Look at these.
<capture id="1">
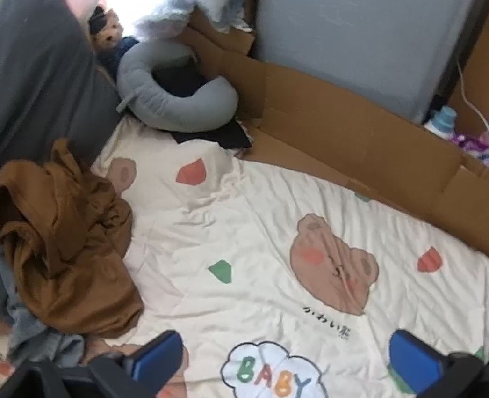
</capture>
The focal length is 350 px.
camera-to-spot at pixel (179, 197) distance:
0.641 m
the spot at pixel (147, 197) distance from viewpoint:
0.644 m
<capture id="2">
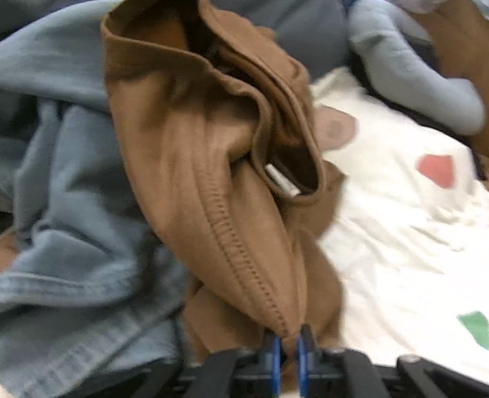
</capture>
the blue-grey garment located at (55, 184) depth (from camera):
0.217 m
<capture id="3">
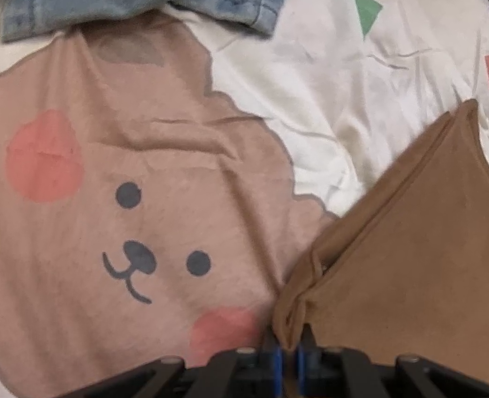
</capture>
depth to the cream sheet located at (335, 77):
0.197 m
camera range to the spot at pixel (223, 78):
0.160 m
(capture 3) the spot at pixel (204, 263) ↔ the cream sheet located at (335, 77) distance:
0.136 m
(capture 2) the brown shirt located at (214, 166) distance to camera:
0.136 m
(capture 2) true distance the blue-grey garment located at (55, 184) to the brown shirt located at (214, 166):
0.144 m
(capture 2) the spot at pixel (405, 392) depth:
0.070 m
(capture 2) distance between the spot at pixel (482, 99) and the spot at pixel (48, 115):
0.655 m
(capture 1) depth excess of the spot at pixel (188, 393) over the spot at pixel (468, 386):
0.392 m
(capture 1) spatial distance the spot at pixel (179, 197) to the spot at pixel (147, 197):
0.063 m
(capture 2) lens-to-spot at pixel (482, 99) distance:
0.516 m
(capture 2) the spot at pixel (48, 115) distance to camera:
0.231 m
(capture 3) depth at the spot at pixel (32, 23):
0.109 m
